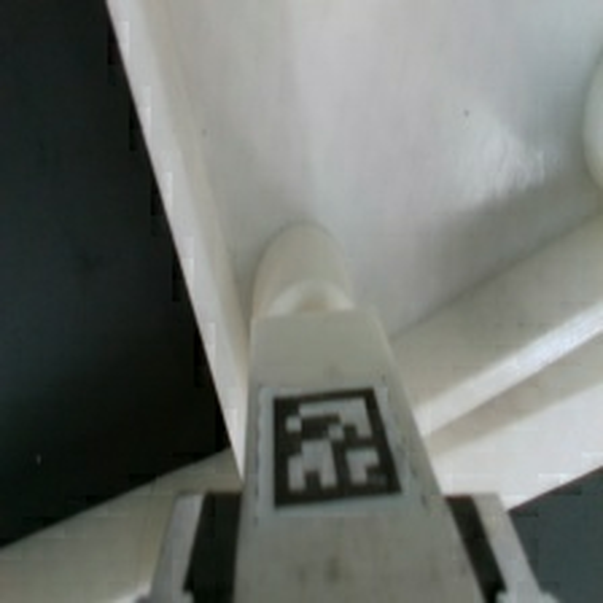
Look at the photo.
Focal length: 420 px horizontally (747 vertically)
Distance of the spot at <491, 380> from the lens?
13.5 centimetres
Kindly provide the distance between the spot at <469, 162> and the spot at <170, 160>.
9.6 centimetres
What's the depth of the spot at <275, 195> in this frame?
13.7 centimetres
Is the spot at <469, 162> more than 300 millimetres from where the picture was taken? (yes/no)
no
